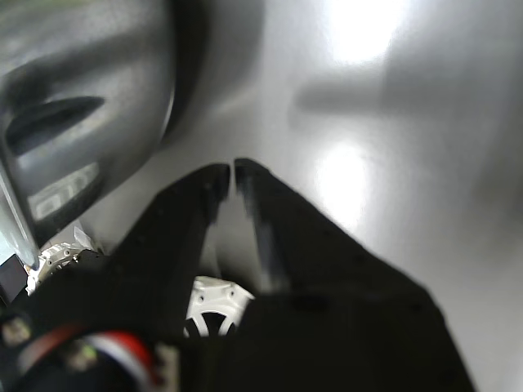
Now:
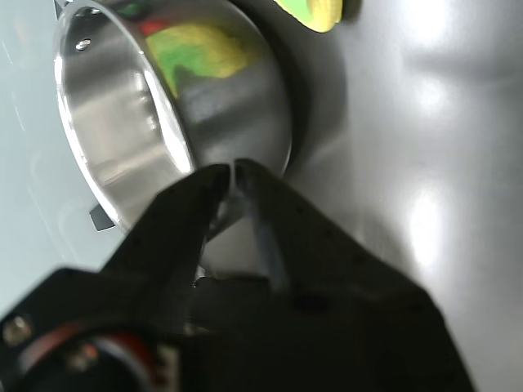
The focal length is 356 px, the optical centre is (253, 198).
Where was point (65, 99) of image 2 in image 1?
out of view
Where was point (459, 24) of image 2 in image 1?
out of view
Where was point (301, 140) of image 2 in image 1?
[193, 92]
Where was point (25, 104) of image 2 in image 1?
out of view
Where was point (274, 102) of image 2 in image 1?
[151, 37]
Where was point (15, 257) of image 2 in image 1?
out of view
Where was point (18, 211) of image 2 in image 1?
out of view
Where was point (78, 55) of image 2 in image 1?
out of view
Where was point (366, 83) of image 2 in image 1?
[294, 15]
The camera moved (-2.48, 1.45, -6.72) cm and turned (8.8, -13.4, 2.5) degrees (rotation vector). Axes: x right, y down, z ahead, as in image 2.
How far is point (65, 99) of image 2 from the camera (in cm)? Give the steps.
Same point in image 1: out of view, so can't triangulate
Depth by eye ≈ 28.5 cm
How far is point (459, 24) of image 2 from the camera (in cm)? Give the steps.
Same point in image 1: out of view, so can't triangulate
Depth by eye ≈ 12.7 cm
